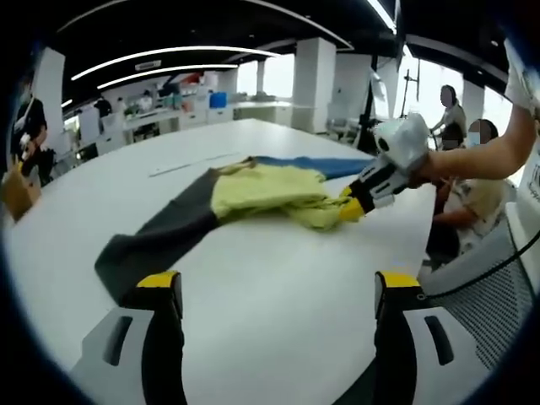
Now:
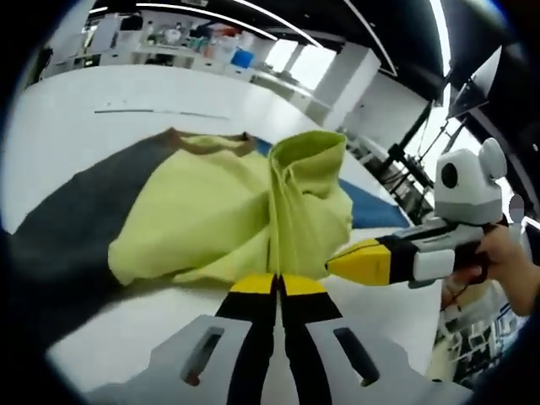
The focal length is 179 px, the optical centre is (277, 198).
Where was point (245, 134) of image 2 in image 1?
[249, 157]
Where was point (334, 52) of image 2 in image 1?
[292, 55]
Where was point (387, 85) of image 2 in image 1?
[351, 61]
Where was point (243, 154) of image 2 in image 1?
[253, 167]
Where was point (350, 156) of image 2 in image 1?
[330, 141]
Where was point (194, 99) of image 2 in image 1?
[208, 150]
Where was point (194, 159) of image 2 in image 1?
[230, 177]
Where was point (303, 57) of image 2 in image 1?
[268, 72]
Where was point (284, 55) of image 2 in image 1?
[251, 77]
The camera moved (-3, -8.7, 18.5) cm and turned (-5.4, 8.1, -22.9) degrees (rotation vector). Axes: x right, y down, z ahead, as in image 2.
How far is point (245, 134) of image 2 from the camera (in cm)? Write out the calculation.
Same point in image 1: (249, 157)
Lens distortion: small
With the camera's turn undone = (249, 157) rotated by (5.4, -8.1, 22.9) degrees = (245, 125)
Disparity in y = 125 − 134 = -9 px, too small to triangulate
Depth by eye ≈ 29.0 cm
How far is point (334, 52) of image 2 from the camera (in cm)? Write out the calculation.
Same point in image 1: (292, 55)
Lens distortion: too large to triangulate
Depth by eye ≈ 364.6 cm
